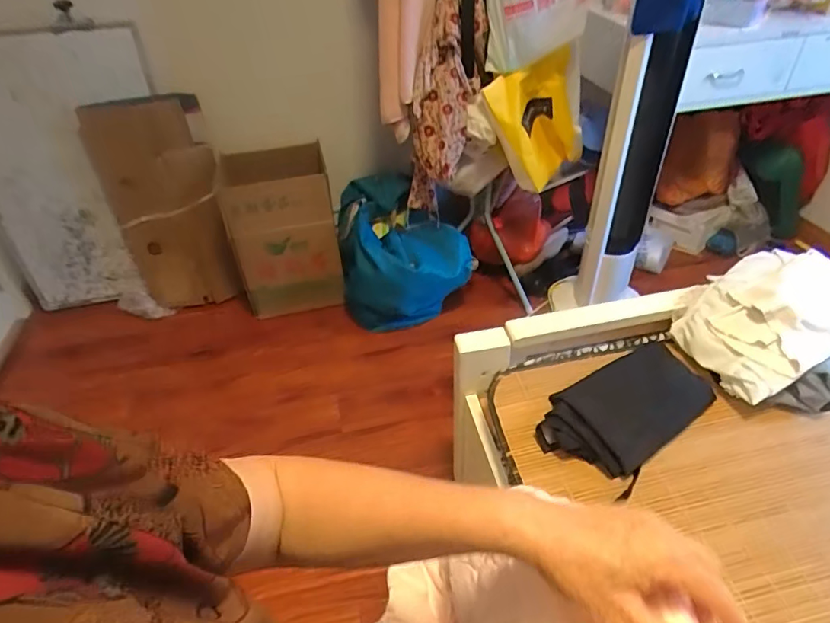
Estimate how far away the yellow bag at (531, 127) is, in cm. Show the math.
Edges: (539, 59), (538, 193)
Real size: about 35.5 cm
Apparent size = sqrt((539 - 538)^2 + (193 - 59)^2) = 134 px
Focal length: about 510 px
Distance = focal length * real size / apparent size = 510 * 35.5 / 134 = 135.1 cm
